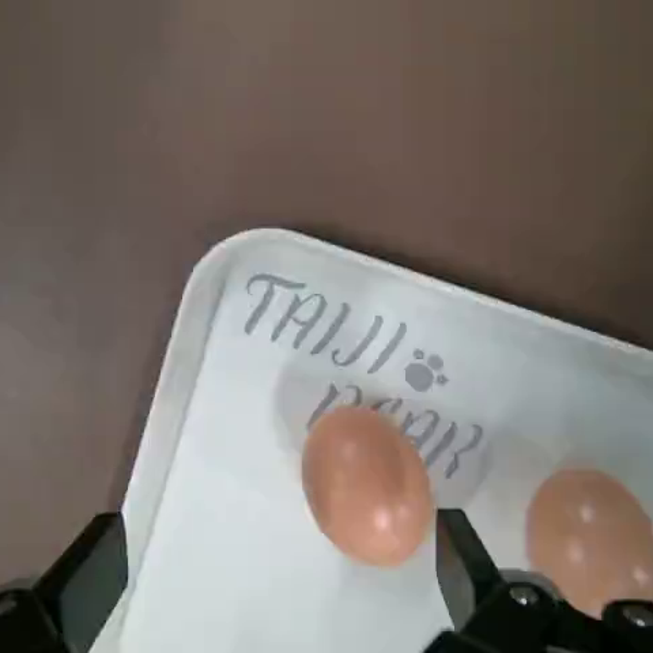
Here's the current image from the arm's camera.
How big is the sideways gap from the hand to the tray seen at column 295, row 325, and which way? (Unit: metres) -> Right by 0.001 meters.
How far do the fingertips need to slide left or right to match up with the egg seen at column 362, row 470? (Unit: metres) -> Right by 0.024 meters.
Along the approach direction, how far must the gripper still advance to reach the egg seen at column 362, row 470? (Unit: metres) -> 0.016 meters.
